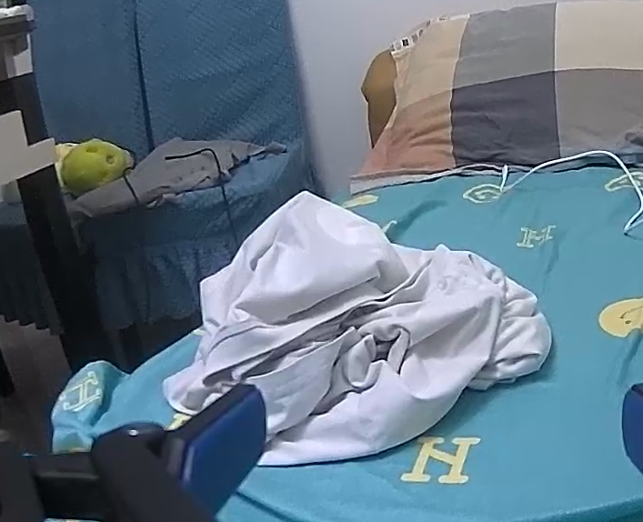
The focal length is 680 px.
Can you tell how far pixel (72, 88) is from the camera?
1539 millimeters
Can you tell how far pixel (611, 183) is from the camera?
852 millimeters
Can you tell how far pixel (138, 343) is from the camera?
1326 millimeters
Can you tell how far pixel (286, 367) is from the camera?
445 millimeters
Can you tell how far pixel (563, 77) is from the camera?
1014 millimeters
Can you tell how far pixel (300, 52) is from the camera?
1472 millimeters
